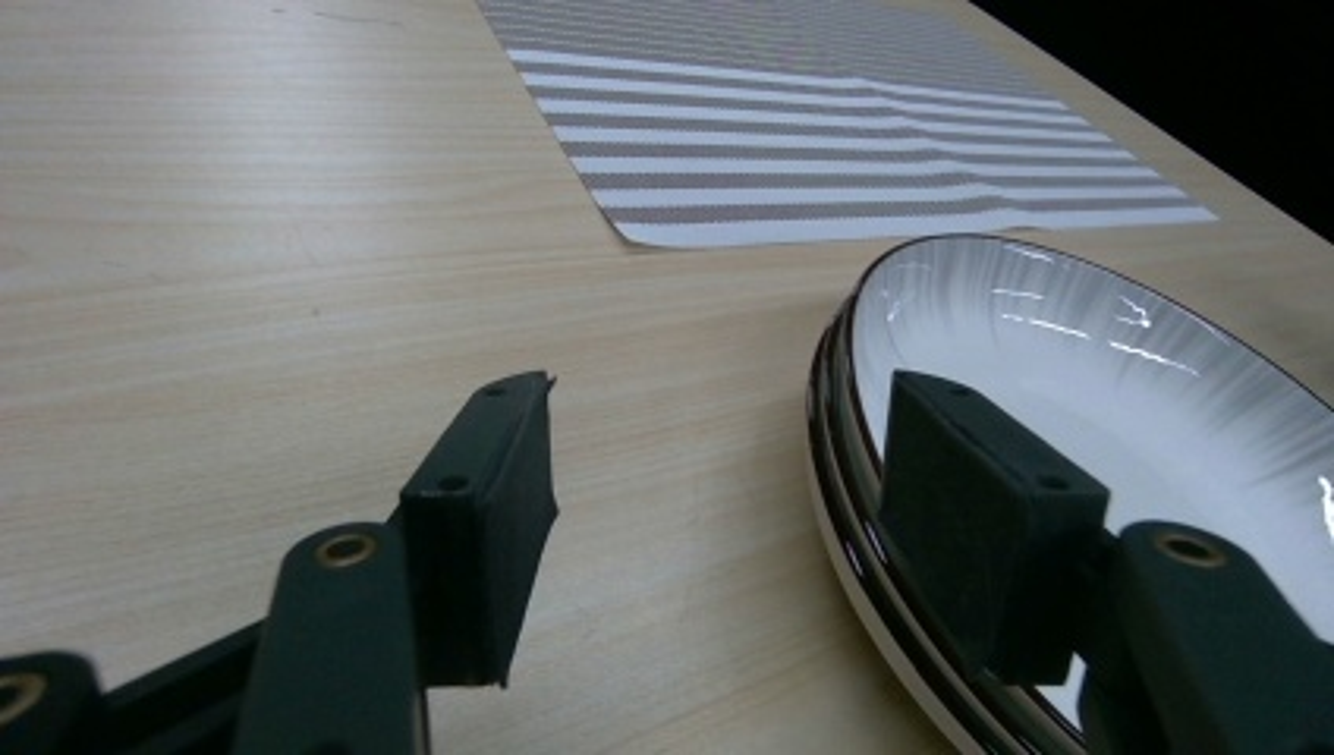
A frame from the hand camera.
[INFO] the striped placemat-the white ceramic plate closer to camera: The white ceramic plate
